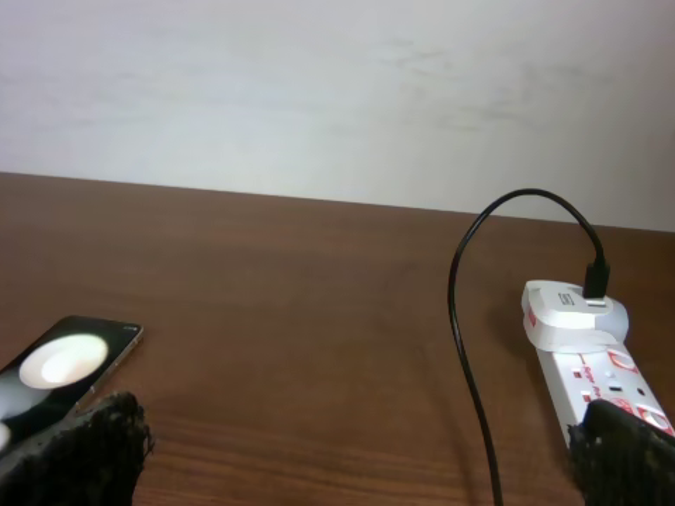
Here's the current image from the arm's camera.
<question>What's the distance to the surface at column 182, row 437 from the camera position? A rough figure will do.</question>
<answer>12 inches.</answer>
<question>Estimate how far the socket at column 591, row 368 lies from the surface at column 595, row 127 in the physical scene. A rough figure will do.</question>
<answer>Around 14 inches.</answer>
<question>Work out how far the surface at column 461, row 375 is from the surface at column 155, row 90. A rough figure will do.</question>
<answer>About 20 inches apart.</answer>
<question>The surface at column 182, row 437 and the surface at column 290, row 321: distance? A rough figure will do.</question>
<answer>Approximately 5 inches.</answer>
